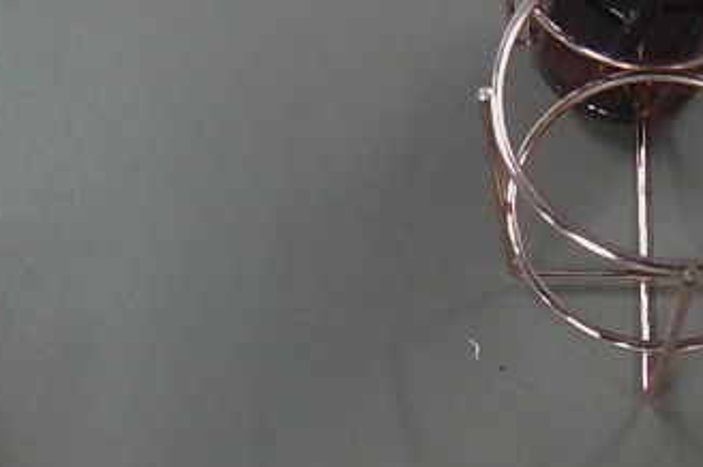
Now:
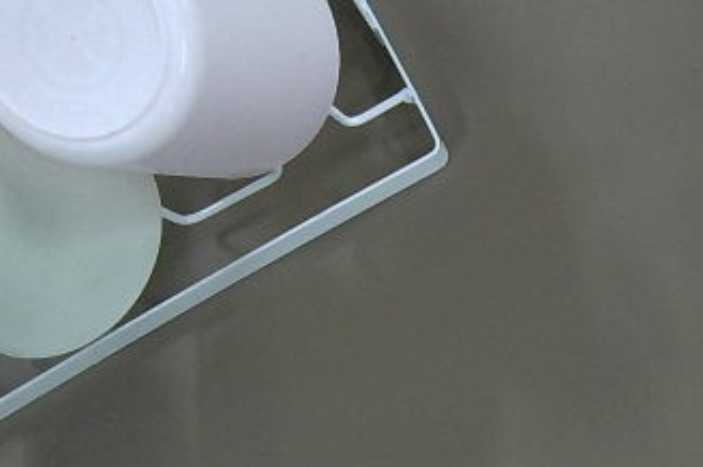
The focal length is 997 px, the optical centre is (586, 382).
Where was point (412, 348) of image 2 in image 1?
out of view
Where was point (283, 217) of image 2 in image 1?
out of view
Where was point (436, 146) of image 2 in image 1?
out of view
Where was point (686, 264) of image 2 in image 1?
[50, 429]
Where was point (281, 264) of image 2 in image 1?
out of view
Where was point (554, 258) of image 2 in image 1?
out of view
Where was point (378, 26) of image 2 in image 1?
out of view
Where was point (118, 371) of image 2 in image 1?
out of view
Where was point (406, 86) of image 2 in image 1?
out of view
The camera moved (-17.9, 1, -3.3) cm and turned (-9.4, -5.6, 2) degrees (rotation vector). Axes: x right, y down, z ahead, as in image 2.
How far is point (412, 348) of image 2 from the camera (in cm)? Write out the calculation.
In image 1: out of view, so can't triangulate
Depth by eye ≈ 37.5 cm
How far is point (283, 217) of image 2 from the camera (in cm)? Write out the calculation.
In image 1: out of view, so can't triangulate
Depth by eye ≈ 38.5 cm
